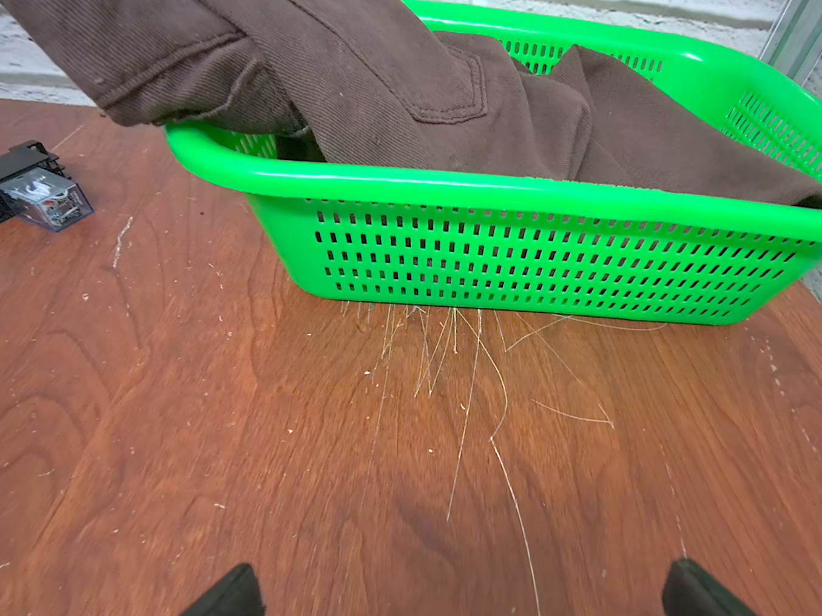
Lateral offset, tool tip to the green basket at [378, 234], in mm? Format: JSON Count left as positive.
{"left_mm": 40}
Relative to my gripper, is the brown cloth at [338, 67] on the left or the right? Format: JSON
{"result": "left"}
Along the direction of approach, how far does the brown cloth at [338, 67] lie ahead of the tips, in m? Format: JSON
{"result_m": 0.164}
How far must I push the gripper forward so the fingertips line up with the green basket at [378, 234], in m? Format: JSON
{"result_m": 0.142}
